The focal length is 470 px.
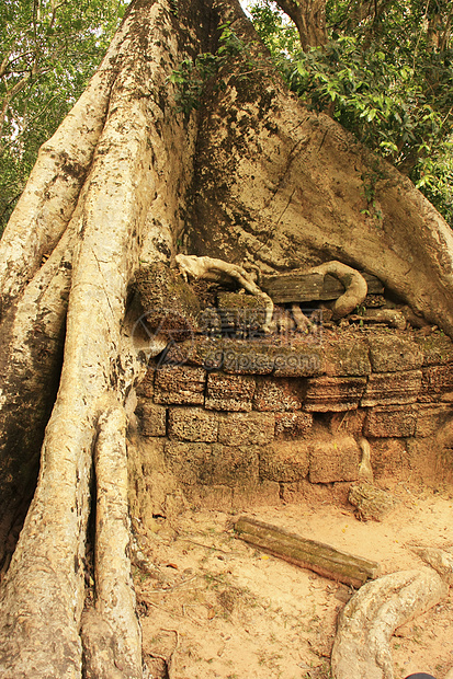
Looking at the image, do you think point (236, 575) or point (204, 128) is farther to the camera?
point (204, 128)

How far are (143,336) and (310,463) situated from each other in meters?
1.62

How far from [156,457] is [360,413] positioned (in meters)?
1.67

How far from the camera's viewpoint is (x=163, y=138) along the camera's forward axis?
3.62 m

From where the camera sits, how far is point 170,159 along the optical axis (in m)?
3.75

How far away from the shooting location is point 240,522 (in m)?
3.12

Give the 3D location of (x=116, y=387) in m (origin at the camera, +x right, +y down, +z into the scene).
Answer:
(-0.61, 0.27, 2.61)

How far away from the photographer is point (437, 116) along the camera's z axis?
3.82m

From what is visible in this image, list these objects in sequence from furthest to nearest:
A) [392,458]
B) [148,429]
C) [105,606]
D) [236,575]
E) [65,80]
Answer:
[65,80] → [392,458] → [148,429] → [236,575] → [105,606]

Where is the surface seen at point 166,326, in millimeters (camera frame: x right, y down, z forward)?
(-403, -84, 3115)

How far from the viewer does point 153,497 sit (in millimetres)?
3238

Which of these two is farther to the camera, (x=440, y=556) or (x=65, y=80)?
(x=65, y=80)

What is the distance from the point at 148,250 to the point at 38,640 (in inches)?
94.0

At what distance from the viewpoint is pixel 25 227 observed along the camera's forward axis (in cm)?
313

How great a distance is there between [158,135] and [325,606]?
3339 mm

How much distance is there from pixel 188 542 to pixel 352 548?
1070 millimetres

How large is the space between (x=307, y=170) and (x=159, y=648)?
3.56 meters

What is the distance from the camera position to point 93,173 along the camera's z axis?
3059 mm

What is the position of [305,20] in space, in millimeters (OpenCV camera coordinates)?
(739, -2991, 4363)

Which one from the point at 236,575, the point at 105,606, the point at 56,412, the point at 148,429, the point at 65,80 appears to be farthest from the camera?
the point at 65,80

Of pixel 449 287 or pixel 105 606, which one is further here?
pixel 449 287

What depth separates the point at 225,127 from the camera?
4090mm

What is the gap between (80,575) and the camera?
1.92 meters
